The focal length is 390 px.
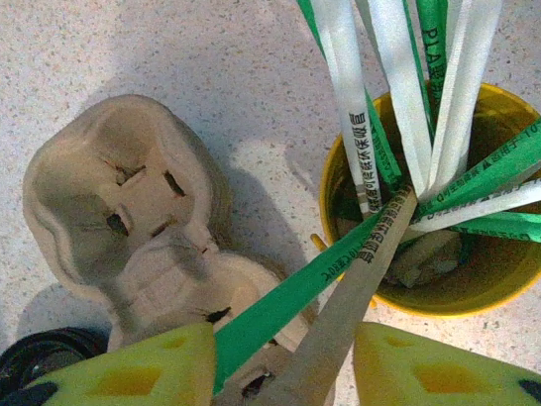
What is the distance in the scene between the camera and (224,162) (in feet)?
0.95

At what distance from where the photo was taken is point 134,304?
20.7 cm

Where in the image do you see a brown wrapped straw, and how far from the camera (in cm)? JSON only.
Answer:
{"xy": [337, 333], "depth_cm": 9.9}

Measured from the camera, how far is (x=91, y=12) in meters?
0.33

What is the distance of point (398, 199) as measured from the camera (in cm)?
17.6

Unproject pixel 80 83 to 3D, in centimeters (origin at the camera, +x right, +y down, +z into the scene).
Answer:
(-15.9, -10.0, 32.5)

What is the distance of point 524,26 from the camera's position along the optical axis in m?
0.26

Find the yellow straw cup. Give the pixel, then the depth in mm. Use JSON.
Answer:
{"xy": [424, 253], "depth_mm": 203}

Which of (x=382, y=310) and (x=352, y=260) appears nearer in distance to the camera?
(x=352, y=260)

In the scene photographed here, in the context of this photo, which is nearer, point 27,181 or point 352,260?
point 352,260

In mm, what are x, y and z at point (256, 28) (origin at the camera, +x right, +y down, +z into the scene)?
(-11, -136, 300)

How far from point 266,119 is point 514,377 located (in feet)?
0.81

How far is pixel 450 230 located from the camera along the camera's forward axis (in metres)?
0.18

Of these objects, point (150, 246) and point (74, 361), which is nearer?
point (150, 246)

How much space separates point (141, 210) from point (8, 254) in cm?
14.6

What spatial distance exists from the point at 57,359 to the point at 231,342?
0.750ft

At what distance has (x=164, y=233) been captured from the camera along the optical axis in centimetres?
21.4

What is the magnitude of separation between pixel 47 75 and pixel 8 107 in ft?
0.14

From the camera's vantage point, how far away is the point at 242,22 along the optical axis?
30.3 centimetres
